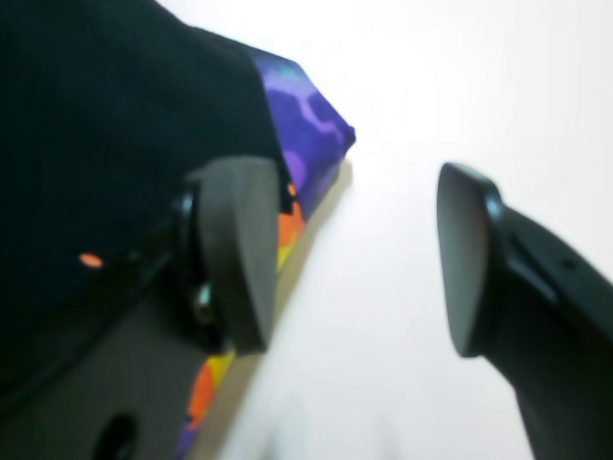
The depth of the spot at pixel column 38, row 140 is 18.7 cm.
A string stretched from the spot at pixel column 41, row 197 to the spot at pixel column 352, row 188 would measure 12.5 cm.
The spot at pixel column 223, row 271 sits 8.7 cm from the camera.
